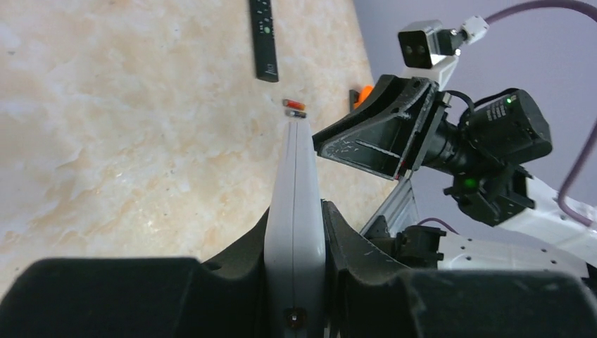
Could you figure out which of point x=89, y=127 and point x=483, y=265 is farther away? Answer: Point x=483, y=265 is the more distant one.
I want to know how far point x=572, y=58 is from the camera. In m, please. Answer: Somewhere near 0.572 m.
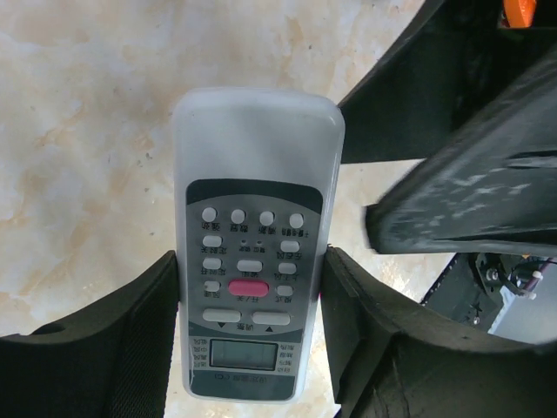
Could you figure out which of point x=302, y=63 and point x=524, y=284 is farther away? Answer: Point x=524, y=284 is the more distant one.
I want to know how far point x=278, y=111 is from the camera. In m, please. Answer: Somewhere near 0.112 m.
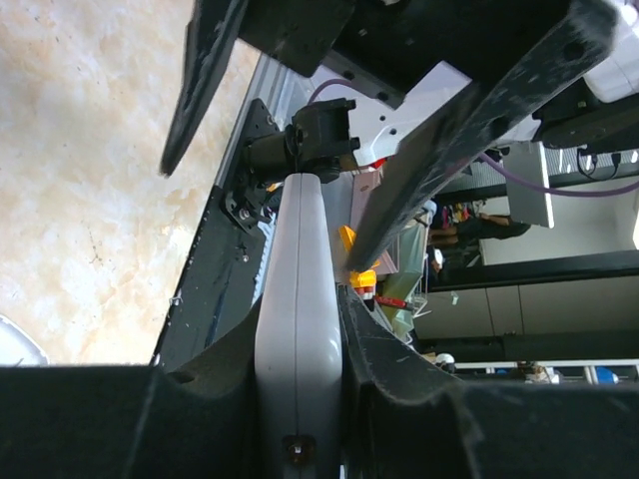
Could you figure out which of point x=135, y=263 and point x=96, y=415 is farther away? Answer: Point x=135, y=263 is the more distant one.
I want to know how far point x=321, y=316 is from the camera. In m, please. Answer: Somewhere near 0.090 m.
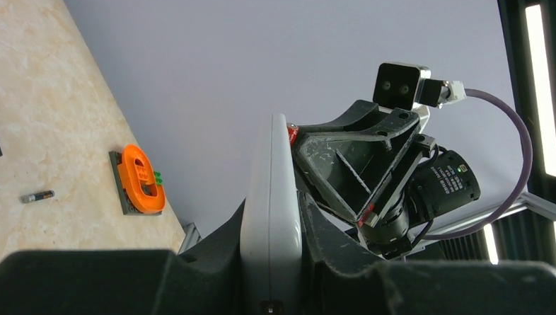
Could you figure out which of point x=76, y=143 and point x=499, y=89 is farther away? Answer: Point x=499, y=89 is the more distant one.
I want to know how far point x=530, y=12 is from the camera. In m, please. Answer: Somewhere near 1.779 m.
